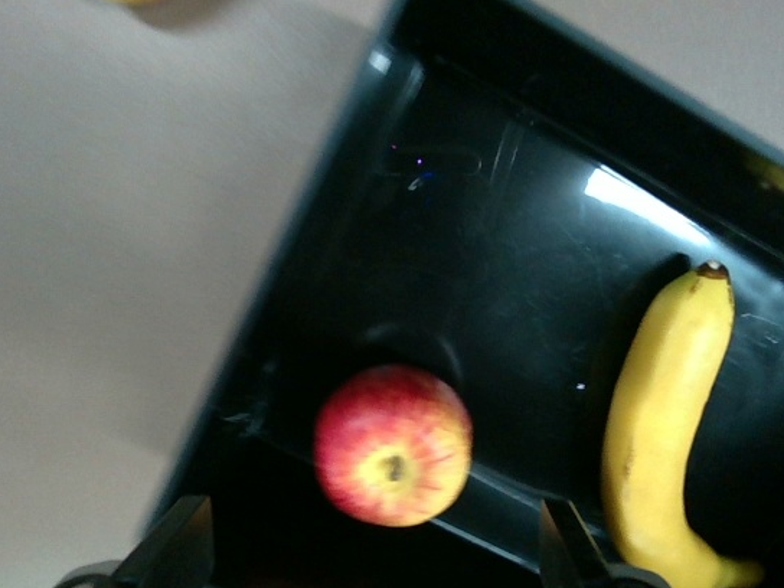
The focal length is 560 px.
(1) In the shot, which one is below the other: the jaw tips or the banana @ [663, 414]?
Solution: the jaw tips
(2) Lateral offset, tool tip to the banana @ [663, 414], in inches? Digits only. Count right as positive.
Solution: +5.0
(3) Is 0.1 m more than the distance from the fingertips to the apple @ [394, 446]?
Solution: yep
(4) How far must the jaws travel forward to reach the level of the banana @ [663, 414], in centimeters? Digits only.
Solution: 9.7
